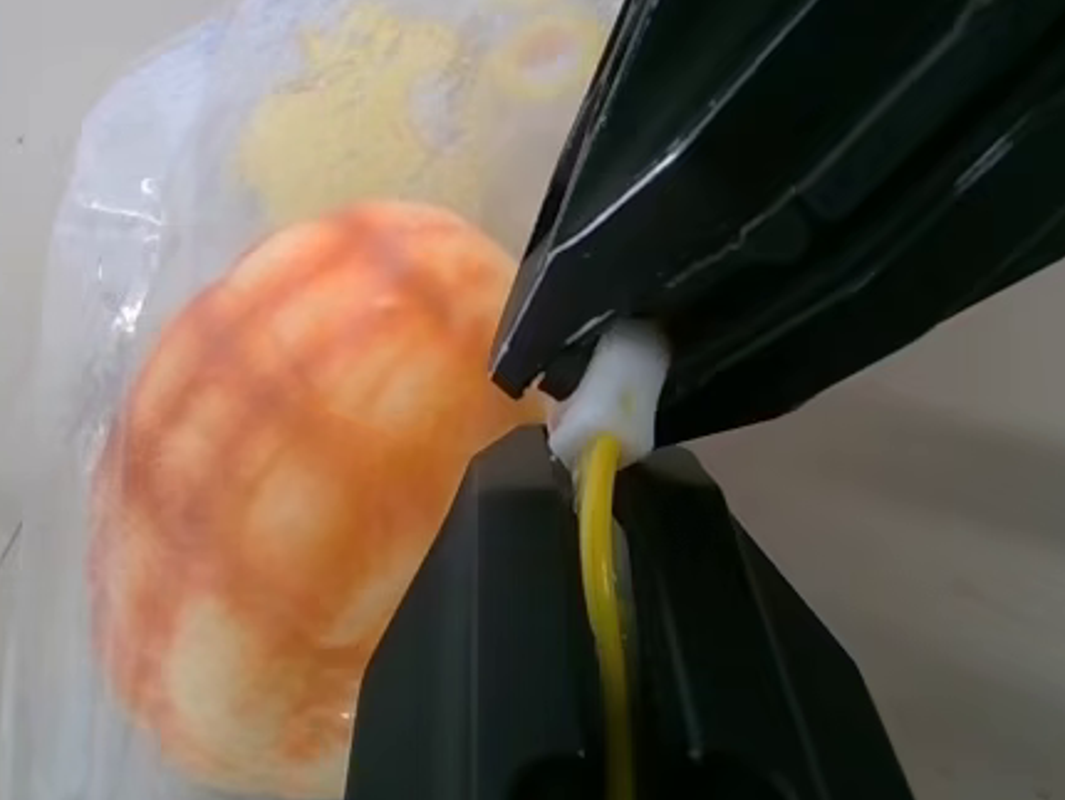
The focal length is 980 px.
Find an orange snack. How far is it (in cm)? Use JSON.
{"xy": [305, 471], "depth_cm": 12.1}
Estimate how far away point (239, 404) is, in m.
0.129
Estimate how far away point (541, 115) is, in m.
0.166
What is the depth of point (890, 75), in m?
0.062
